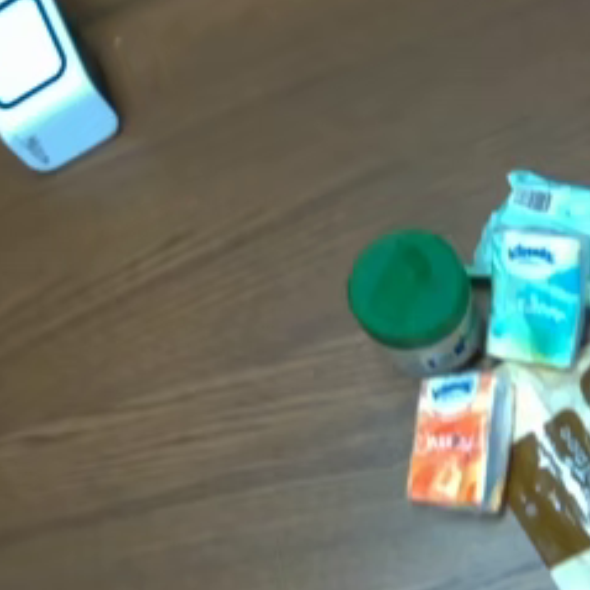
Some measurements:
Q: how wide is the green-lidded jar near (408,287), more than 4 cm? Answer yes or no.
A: yes
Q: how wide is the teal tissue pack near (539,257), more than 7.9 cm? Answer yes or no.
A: no
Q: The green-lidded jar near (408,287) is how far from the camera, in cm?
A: The green-lidded jar near (408,287) sits about 43.9 cm away.
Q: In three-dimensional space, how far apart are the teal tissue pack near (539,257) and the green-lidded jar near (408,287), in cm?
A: 7.4 cm or so.
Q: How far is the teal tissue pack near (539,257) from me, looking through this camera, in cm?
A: Looks like 44.0 cm.
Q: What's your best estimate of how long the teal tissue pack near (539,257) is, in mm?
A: Estimated 74 mm.
